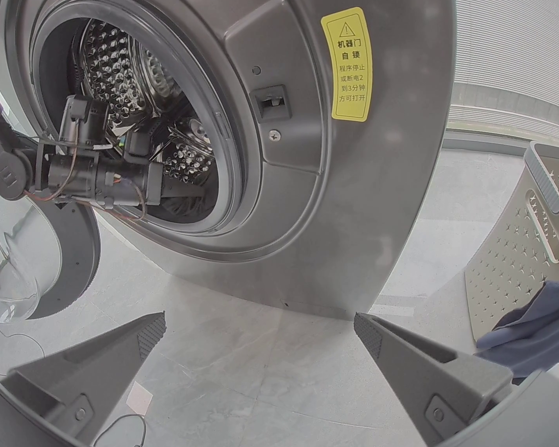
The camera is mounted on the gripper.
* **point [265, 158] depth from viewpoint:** 14 centimeters
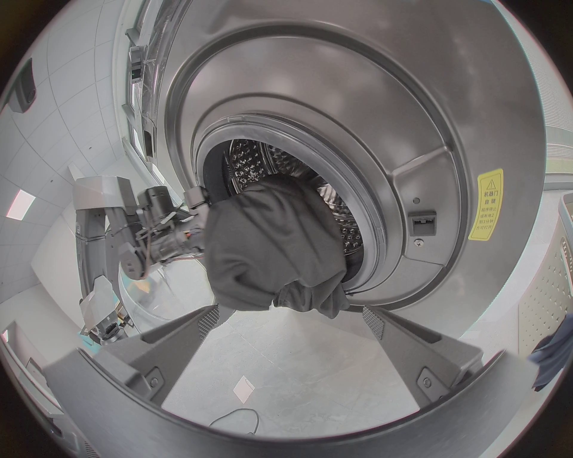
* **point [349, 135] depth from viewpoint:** 9 centimeters
